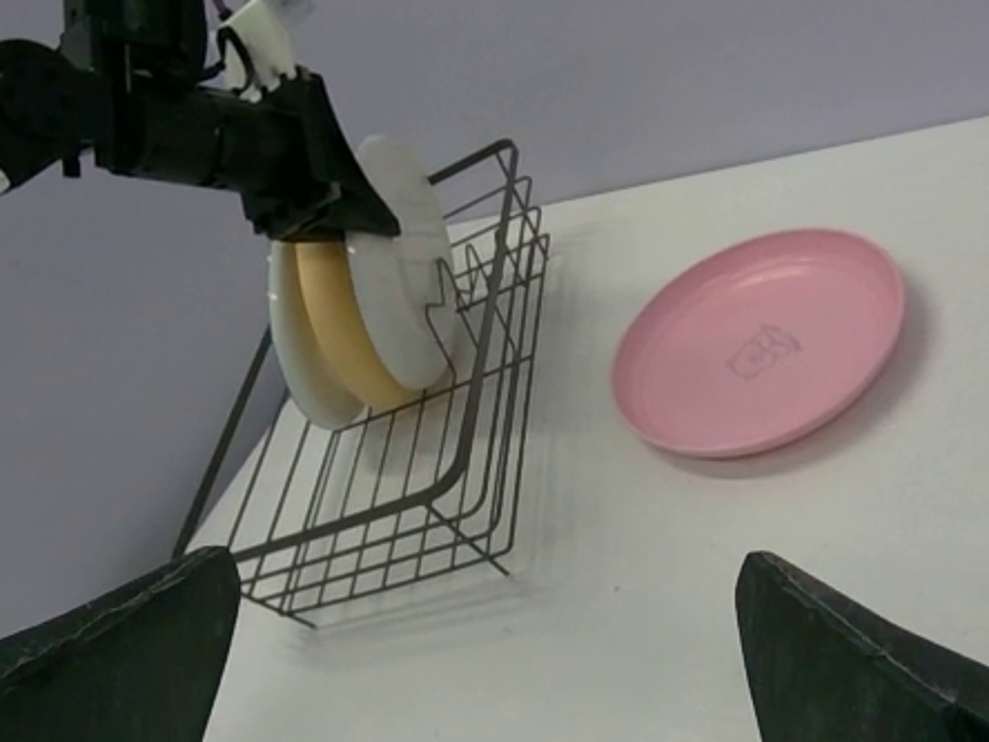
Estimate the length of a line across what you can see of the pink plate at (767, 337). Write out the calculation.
Real size ~ 19.4 cm
Opposite edges: (627, 418), (895, 269)
Size in pixels = sqrt((895 - 627)**2 + (418 - 269)**2) = 307 px
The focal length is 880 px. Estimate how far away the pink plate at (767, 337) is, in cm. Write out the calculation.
Depth = focal length * real size / size in pixels = 880 * 19.4 / 307 = 55.6 cm
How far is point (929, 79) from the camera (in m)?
0.62
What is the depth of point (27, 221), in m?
0.77
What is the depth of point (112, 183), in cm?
83.1
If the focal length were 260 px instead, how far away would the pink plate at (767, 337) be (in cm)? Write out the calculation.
Depth = focal length * real size / size in pixels = 260 * 19.4 / 307 = 16.4 cm
